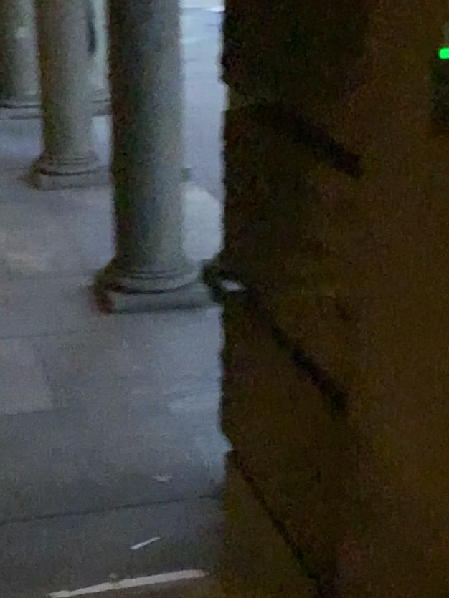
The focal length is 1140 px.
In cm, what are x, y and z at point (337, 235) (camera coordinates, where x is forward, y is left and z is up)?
(228, -22, 12)

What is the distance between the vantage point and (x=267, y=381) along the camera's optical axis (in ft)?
9.19

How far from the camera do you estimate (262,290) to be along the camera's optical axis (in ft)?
9.15

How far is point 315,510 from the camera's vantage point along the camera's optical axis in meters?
2.57

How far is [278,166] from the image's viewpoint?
2630 mm

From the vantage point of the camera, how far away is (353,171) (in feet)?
7.07

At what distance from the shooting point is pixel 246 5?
269 centimetres

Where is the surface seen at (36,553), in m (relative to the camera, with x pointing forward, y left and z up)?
(4.08, 0.69, -0.93)

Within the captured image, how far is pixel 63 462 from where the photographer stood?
4.85 metres

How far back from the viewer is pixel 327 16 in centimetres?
226

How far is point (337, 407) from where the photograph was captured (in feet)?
7.78
